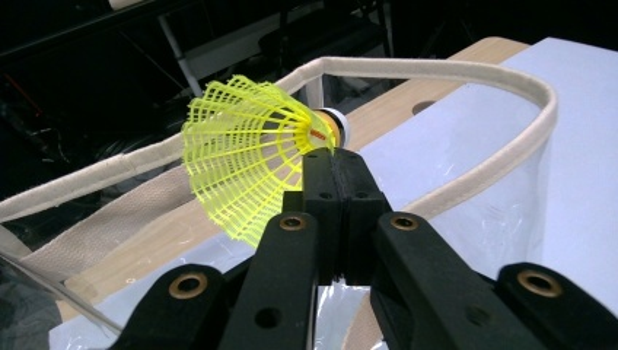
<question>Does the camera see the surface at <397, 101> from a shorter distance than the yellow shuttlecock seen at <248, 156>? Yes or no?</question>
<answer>no</answer>
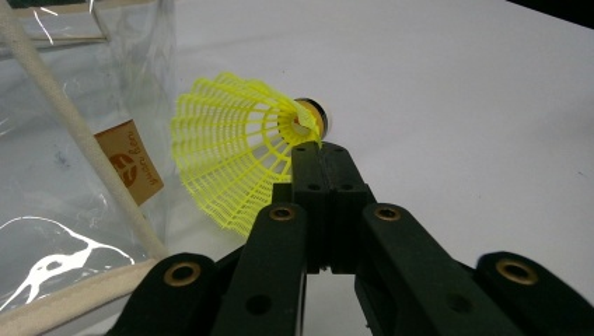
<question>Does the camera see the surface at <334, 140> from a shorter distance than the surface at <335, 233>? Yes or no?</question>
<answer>no</answer>
